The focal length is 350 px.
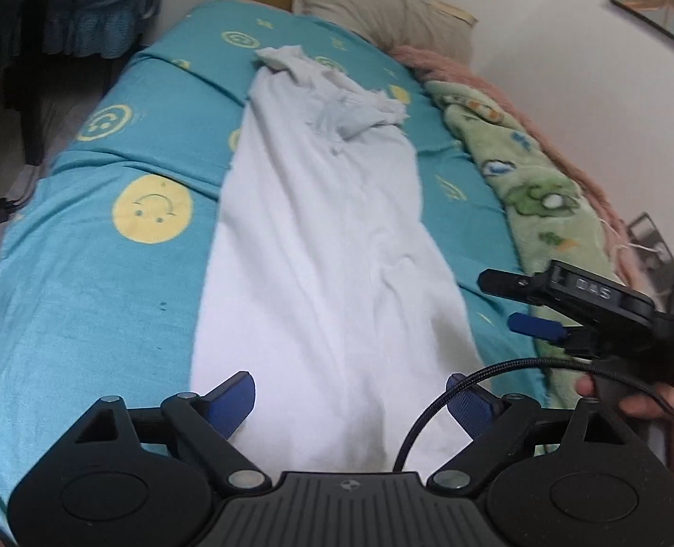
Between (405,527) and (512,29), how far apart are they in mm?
1633

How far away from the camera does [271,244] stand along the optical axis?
0.282 m

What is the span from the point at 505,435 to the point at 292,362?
0.182m

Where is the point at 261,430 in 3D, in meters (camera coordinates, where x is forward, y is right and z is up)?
(0.201, -0.048, -0.098)

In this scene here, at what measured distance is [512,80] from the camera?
1.088 metres

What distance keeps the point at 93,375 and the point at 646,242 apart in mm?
1021

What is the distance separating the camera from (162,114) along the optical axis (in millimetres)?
335

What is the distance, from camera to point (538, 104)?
97.3 cm

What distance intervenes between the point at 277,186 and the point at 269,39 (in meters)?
0.495

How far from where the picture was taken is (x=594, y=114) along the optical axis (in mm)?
772

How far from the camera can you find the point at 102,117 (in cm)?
31.0

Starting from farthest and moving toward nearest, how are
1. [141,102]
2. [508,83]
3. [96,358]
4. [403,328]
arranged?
[508,83] > [141,102] > [403,328] > [96,358]

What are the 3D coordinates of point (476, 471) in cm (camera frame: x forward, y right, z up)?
(5.9, 2.8, -4.0)

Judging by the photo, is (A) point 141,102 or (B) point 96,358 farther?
(A) point 141,102

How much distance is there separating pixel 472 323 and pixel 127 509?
15.07 inches

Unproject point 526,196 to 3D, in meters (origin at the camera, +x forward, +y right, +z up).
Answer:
(0.623, 0.380, 0.162)

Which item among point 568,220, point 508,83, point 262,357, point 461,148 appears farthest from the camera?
point 508,83

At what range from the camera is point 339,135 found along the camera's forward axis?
16.23 inches

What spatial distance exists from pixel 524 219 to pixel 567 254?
0.140m

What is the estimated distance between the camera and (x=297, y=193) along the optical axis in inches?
12.81

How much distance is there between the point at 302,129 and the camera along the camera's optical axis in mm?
387

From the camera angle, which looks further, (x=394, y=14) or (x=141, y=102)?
(x=394, y=14)

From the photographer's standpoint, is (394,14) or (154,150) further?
(394,14)
